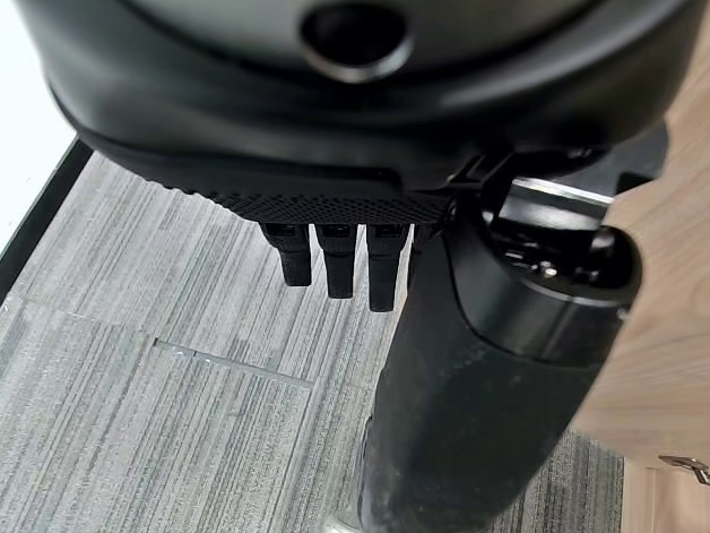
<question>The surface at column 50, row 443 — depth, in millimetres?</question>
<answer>501</answer>
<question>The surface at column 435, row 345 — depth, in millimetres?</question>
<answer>66</answer>
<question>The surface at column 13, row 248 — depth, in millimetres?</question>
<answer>597</answer>
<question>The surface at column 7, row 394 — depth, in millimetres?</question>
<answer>528</answer>
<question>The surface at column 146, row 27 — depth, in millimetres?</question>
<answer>43</answer>
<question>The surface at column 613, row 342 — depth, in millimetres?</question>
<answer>55</answer>
